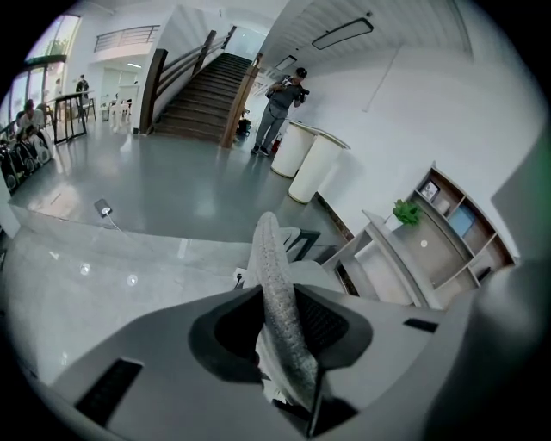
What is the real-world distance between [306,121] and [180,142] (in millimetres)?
2198

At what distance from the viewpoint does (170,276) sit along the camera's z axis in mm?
607

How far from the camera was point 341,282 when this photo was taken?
1157mm

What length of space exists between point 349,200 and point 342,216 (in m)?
0.192

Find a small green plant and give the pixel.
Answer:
[406,212]

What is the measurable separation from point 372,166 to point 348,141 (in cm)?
49.7

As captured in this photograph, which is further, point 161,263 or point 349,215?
point 349,215

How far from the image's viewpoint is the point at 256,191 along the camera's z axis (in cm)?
122.8

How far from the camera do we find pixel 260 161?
1.997 m

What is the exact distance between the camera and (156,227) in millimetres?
549

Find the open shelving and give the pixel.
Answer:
(456, 228)

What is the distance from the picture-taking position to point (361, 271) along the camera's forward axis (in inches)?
35.90

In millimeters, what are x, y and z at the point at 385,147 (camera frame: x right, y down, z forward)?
(1037, -697, 917)

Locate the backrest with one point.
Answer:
[289, 234]

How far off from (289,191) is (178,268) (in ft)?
4.075

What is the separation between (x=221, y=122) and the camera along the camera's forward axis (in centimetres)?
191.9

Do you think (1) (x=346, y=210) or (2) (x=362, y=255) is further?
(1) (x=346, y=210)

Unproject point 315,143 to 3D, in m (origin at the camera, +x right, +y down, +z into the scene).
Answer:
(0.382, -0.748, 1.112)

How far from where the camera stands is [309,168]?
1.211 meters

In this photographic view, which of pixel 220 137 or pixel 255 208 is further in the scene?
pixel 220 137
